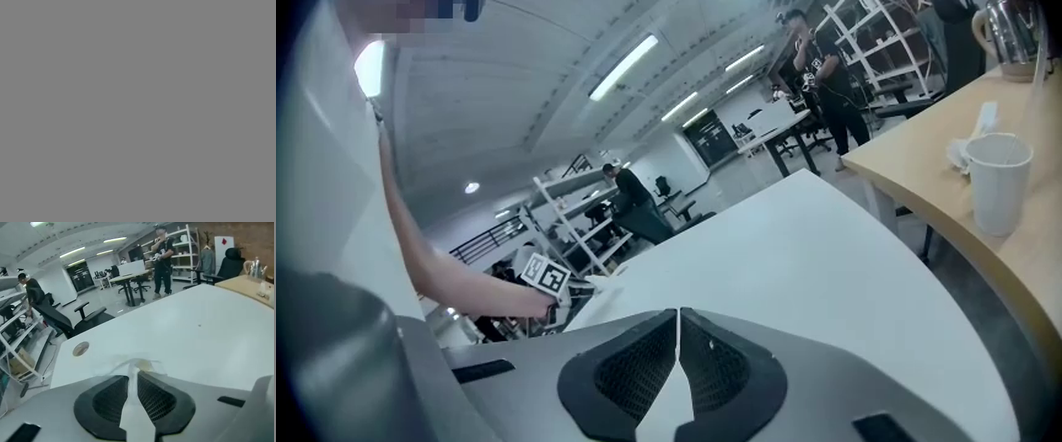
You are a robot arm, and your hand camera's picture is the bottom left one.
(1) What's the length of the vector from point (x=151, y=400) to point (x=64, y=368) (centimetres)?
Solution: Approx. 23.6 centimetres.
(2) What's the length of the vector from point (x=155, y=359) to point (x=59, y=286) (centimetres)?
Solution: Approx. 610.1 centimetres.
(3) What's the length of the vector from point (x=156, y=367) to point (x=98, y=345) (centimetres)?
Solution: Approx. 16.1 centimetres.
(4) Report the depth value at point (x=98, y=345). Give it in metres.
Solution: Approx. 0.240 metres.
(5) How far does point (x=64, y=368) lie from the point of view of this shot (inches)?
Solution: Approx. 7.7 inches.
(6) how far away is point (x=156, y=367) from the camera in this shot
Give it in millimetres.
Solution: Approx. 166 millimetres.
